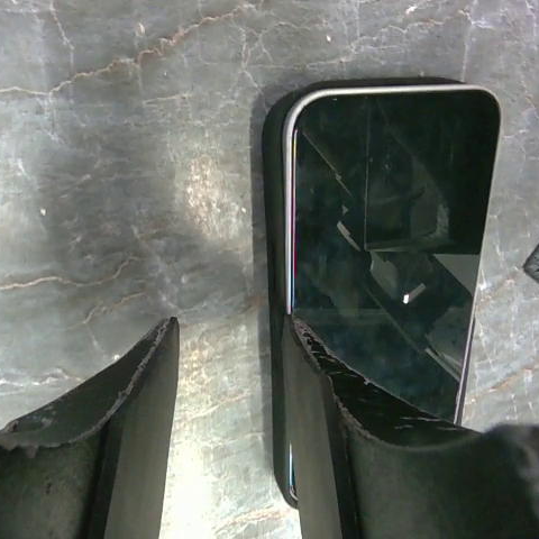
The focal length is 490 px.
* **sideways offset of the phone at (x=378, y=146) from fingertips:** 0.044 meters right
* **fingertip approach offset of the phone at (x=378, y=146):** 0.039 meters
